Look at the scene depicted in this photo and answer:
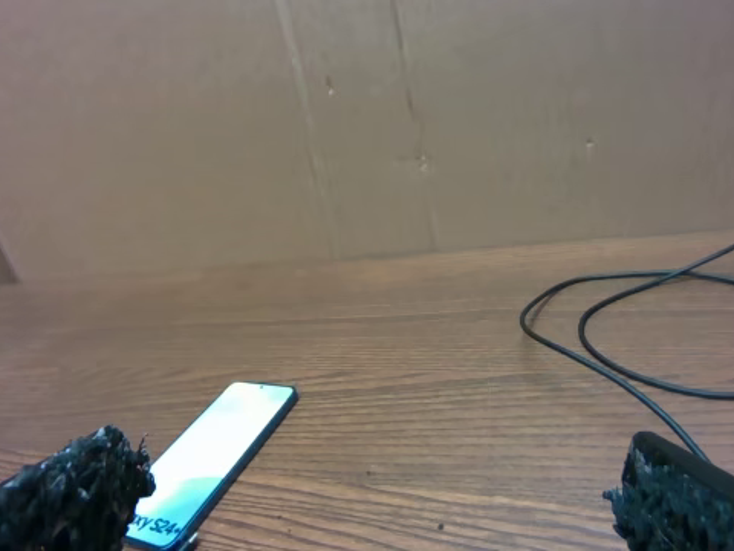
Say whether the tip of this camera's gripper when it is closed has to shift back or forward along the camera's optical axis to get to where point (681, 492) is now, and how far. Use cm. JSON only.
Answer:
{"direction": "back", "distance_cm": 2.0}

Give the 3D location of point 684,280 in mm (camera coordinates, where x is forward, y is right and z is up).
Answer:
(451, 298, -5)

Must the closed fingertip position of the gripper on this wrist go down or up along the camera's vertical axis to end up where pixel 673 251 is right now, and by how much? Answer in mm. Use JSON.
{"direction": "up", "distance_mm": 59}

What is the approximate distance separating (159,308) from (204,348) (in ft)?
0.577

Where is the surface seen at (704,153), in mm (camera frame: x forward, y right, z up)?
(503, 354, 128)

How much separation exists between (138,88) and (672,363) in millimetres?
714

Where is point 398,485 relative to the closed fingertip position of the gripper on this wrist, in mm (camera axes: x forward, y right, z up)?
(226, 17, -102)

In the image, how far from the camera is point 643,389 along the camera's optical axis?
0.343 metres

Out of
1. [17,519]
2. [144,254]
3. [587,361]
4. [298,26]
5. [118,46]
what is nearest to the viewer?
[17,519]

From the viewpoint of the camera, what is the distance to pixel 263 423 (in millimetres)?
397

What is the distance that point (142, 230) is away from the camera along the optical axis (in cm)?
80.3

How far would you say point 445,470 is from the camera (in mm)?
322

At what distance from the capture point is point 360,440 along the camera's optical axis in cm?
36.7

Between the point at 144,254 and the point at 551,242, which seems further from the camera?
the point at 144,254

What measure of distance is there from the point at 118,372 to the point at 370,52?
45.5cm

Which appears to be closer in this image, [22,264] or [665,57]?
[665,57]

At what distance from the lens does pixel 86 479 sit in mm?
79

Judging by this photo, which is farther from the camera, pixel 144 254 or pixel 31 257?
pixel 31 257

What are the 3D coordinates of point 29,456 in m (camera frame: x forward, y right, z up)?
(0.445, -0.296, -0.160)

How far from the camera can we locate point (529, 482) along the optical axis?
11.71 inches

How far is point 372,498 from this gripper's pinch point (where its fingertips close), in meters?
0.247

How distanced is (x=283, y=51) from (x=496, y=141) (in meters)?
0.279

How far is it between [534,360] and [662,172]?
0.285 metres

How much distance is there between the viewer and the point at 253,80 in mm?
632

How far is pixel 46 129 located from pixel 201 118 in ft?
0.936

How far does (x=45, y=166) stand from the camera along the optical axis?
810mm

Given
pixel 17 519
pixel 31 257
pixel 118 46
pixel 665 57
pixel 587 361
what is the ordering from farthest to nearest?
pixel 31 257 > pixel 118 46 > pixel 665 57 > pixel 587 361 > pixel 17 519
